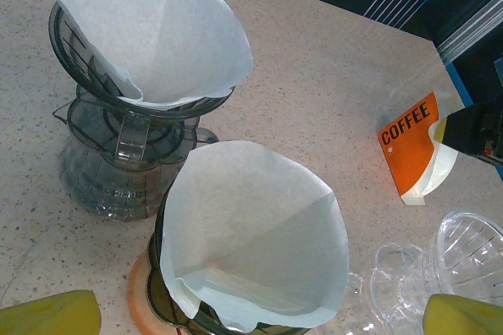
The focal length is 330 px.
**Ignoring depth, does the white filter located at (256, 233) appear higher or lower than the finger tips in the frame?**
Higher.

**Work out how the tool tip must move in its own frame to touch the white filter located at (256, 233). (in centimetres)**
0.3 cm to the left; 5.0 cm down; 11.1 cm forward.

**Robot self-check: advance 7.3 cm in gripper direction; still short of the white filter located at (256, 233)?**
Yes.

